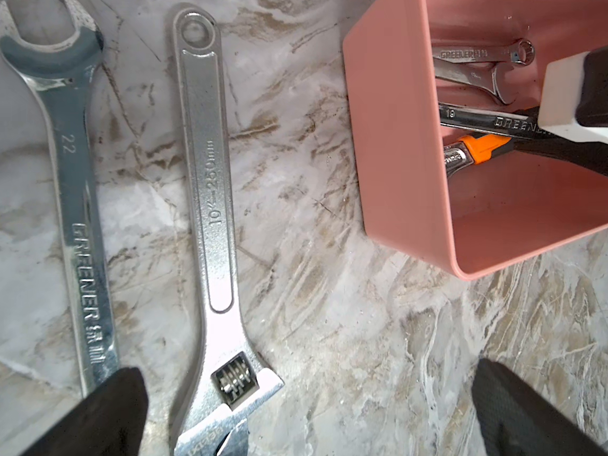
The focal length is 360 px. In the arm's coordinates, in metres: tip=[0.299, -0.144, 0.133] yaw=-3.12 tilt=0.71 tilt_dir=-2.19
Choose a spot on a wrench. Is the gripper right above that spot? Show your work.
Wrench: pixel (236, 383)
Going straight down, the gripper lands at: (217, 295)
Offset right in the image ≈ 0.011 m
Offset up in the image ≈ -0.044 m
Image right, in the arm's axes = (cos(yaw), sin(yaw)) = (cos(-3.12), sin(-3.12)) = (-1.000, -0.022)
Image up, in the arm's axes = (-sin(yaw), cos(yaw)) = (0.022, -1.000)
Move = offset right × image right + offset up × image up = 0.011 × (-1.000, -0.022) + (-0.044) × (0.022, -1.000) = (-0.012, 0.044) m
Target = tip + move = (0.299, -0.144) + (-0.012, 0.044) = (0.287, -0.100) m
Distance to move = √((-0.012)² + 0.044²) = 0.046 m
Lined up (within 0.02 m)? 0.046 ≥ 0.02, so no
